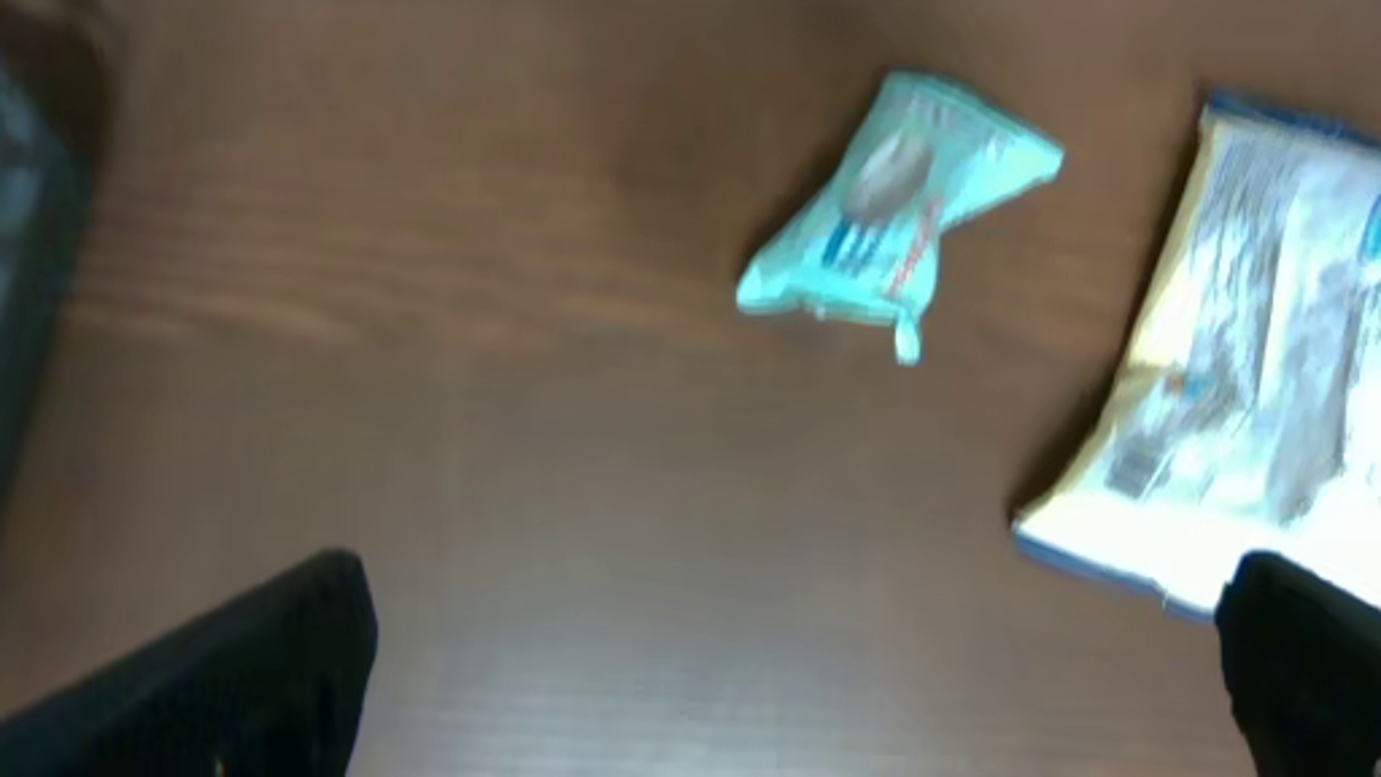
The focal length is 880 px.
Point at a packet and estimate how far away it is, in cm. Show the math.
Pixel: (948, 157)
Edges: (831, 316), (986, 105)
Span in pixels = √((986 − 831)² + (316 − 105)²) = 262 px
Physical span ≈ 10.3 cm
Distance from the camera = focal length × physical span / span in pixels = 880 × 10.3 / 262 = 34.6 cm
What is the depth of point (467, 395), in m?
0.338
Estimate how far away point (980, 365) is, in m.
0.363
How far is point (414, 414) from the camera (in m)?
0.335
